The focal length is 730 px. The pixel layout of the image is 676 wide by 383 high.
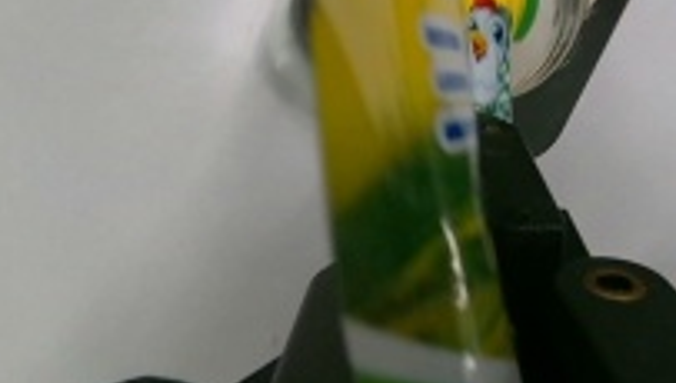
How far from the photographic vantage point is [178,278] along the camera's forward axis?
24.0 centimetres

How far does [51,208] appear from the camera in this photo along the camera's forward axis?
0.230 meters

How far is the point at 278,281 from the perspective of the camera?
0.814ft

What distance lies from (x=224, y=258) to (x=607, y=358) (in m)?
0.190

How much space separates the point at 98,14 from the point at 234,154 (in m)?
0.061

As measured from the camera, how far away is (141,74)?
233 millimetres

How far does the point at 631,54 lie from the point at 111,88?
192 millimetres

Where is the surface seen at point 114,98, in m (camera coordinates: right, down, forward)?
(-0.070, -0.030, 0.232)

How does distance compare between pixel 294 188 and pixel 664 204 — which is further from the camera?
pixel 664 204

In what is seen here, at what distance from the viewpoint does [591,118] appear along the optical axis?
0.895 ft

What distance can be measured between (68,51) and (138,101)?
2.6 cm

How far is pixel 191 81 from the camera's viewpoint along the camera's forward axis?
0.237 m

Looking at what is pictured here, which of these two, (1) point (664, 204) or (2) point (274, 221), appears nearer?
(2) point (274, 221)

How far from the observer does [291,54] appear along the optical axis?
0.802 feet

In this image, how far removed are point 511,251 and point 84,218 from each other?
0.181 metres

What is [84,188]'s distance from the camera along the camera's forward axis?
0.761 feet

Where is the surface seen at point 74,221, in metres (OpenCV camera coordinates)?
(-0.082, 0.009, 0.232)

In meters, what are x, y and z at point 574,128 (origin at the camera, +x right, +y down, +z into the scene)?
(0.090, -0.024, 0.271)

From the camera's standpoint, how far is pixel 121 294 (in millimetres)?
236

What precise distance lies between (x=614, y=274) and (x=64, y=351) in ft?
0.654
